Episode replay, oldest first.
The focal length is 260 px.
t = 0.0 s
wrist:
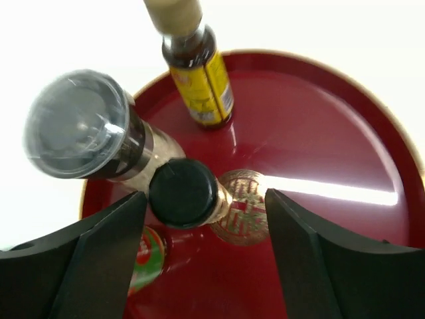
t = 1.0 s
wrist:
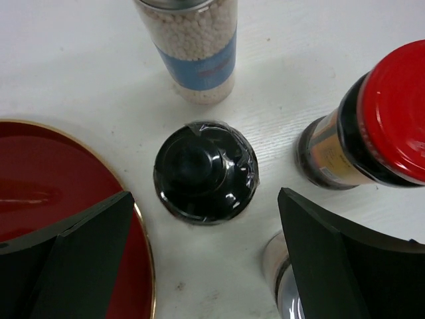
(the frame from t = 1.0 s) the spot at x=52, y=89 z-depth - 27.2 centimetres
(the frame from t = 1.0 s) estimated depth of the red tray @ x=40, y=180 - 25.7 centimetres
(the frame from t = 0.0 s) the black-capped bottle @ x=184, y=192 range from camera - 13.4 centimetres
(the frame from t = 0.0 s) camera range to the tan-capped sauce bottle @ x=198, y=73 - 17.3 centimetres
